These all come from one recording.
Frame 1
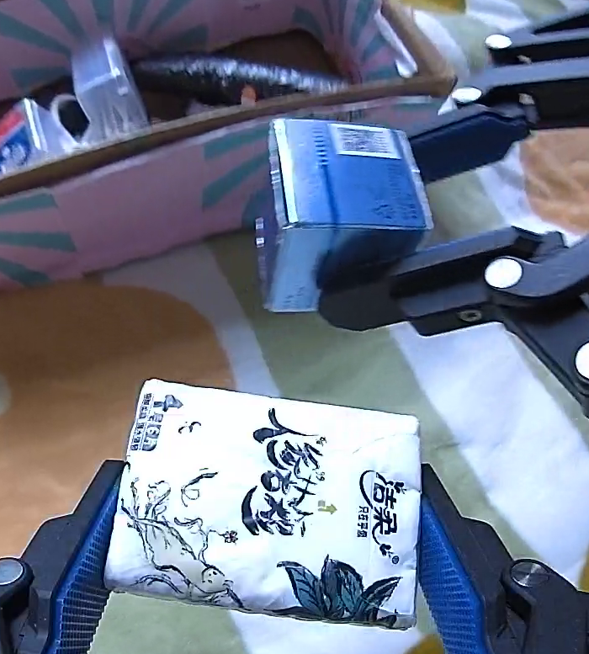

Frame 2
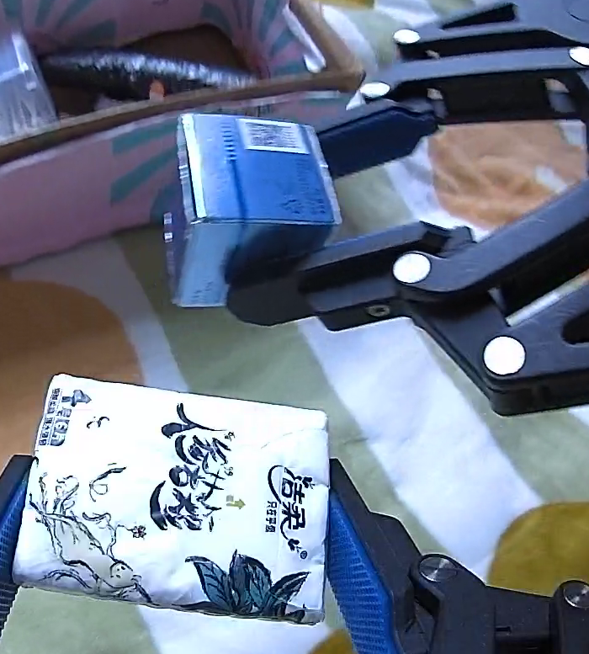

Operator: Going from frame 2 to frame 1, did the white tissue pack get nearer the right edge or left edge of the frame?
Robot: right edge
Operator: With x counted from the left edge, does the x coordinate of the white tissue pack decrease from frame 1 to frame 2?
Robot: yes
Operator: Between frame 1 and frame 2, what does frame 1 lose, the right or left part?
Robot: right
